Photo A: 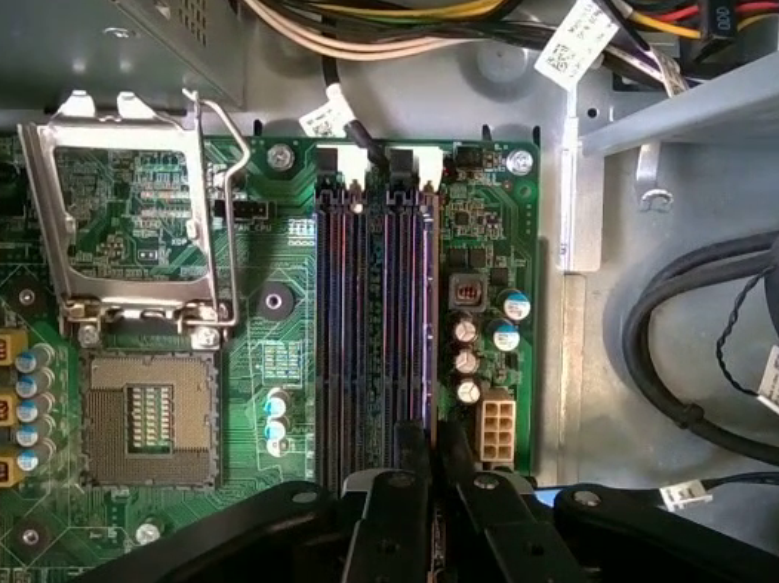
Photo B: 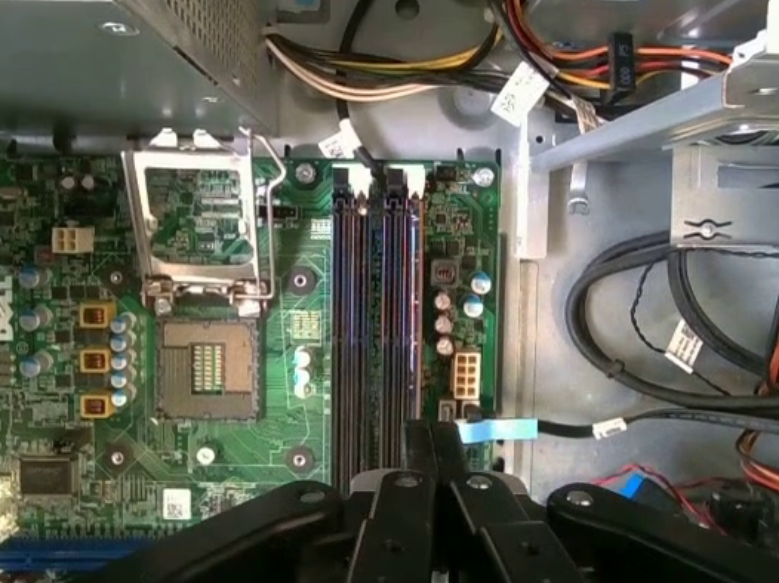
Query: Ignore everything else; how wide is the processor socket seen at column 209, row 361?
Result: 4.0 cm
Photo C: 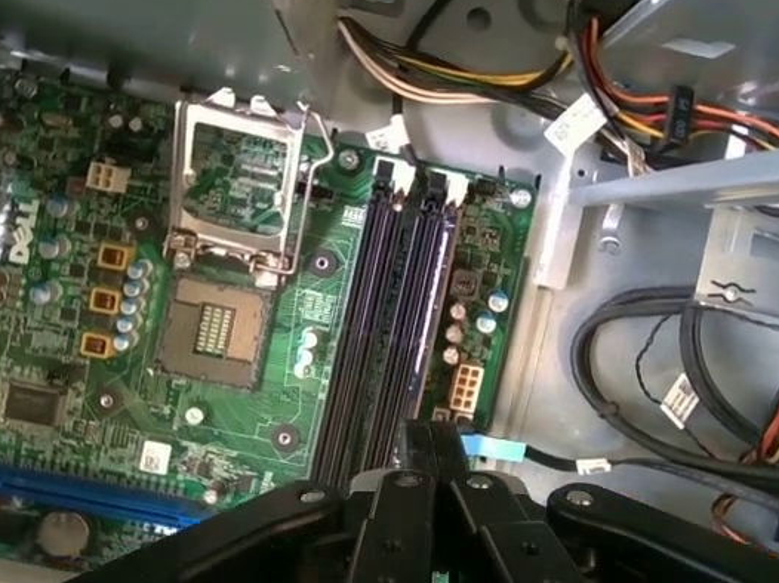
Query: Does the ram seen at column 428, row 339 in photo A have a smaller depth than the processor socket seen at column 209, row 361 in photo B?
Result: Yes
